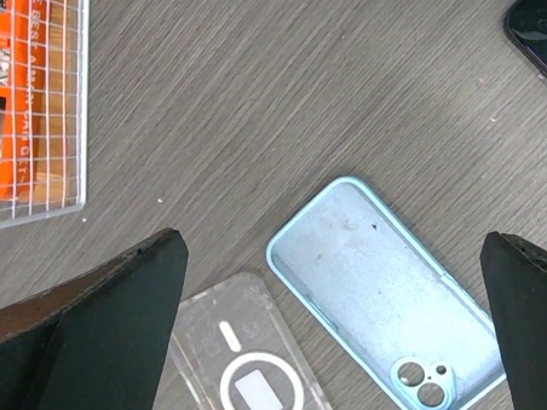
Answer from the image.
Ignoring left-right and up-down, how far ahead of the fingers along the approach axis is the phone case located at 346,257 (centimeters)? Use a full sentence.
The phone case located at 346,257 lies ahead of the gripper tips, along the gripper axis, by 8.4 centimeters.
